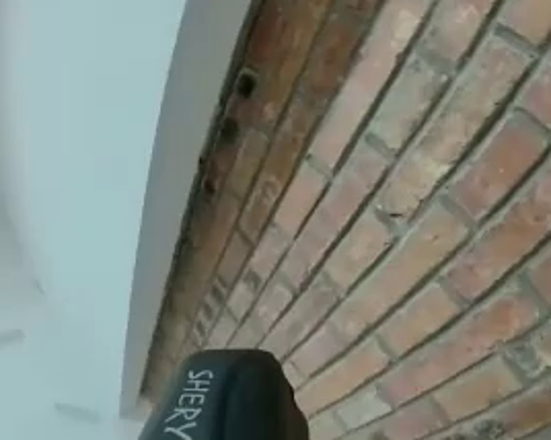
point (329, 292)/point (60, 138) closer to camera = point (329, 292)
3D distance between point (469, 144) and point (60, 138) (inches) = 32.6
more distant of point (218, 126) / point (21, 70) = point (21, 70)
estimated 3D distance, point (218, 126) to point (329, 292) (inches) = 13.3
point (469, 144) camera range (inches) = 13.1
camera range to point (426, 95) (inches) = 13.9
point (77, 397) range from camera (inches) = 41.0
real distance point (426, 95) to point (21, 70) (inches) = 45.6
